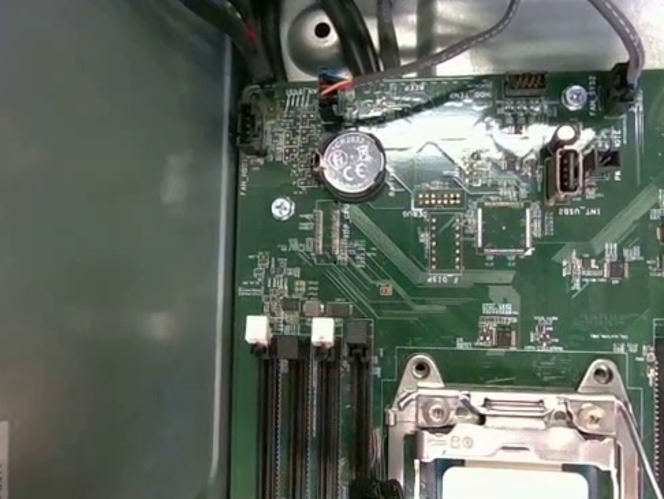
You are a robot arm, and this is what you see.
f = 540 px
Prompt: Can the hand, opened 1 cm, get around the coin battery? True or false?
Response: False

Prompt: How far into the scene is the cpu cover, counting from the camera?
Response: Approximately 16.5 cm

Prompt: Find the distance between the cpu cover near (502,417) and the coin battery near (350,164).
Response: Approximately 9.2 cm

